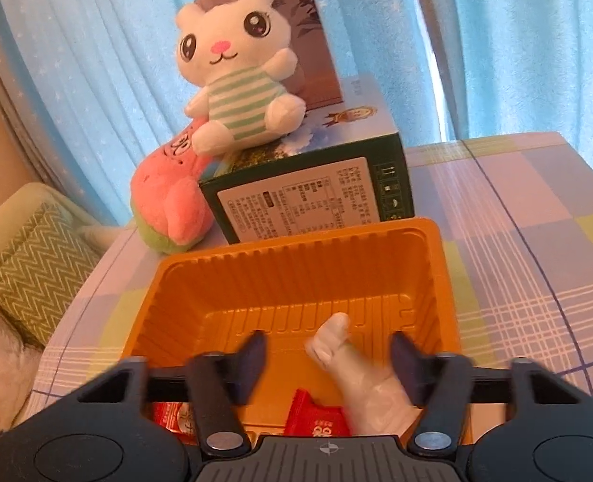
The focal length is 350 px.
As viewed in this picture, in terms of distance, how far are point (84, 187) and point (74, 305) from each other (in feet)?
2.97

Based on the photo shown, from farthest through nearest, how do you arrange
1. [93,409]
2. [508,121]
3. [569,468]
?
1. [508,121]
2. [93,409]
3. [569,468]

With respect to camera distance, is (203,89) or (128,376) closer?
(128,376)

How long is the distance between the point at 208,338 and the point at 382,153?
0.809ft

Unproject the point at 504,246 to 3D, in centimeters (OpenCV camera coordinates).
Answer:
(21.0, 0.4, 31.5)

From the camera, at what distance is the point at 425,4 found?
1.321 feet

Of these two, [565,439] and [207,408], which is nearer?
[565,439]

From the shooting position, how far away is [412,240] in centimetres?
27.3

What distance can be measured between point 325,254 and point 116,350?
287mm

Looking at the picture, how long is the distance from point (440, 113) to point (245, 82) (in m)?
0.34

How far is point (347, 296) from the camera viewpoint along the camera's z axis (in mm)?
321

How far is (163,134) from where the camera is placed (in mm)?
816

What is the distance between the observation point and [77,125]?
98.6 cm

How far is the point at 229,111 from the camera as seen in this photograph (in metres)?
0.32

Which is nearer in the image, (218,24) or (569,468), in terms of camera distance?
(569,468)

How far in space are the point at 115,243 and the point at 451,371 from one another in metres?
0.64

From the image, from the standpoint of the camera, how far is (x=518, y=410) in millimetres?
56

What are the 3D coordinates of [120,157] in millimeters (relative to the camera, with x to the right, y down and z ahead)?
(-571, -271, 1028)

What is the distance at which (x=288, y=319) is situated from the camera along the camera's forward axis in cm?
33.1

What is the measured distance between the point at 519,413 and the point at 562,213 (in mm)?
369

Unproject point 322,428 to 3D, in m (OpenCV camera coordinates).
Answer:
(0.016, 0.128, 0.219)

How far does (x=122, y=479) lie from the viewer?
0.04m

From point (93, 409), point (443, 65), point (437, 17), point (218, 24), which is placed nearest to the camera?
point (93, 409)
